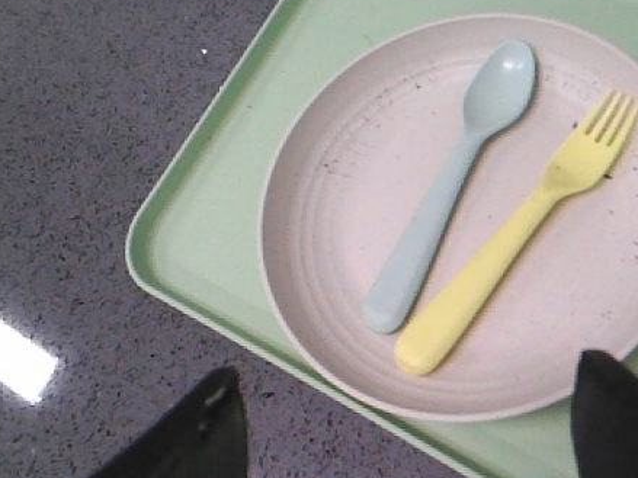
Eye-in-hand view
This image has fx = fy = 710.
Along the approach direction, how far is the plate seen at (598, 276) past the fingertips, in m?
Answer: Approx. 0.189 m.
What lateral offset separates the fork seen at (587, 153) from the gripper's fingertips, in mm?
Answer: 82 mm to the right, approximately.
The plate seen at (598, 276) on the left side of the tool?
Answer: no
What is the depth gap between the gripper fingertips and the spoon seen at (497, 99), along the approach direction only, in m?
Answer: About 0.253 m.
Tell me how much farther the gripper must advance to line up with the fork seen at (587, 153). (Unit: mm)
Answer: Around 227 mm forward.
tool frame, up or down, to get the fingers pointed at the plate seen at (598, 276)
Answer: It's down in the gripper's frame.
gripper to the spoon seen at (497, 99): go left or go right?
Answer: Right, I think.
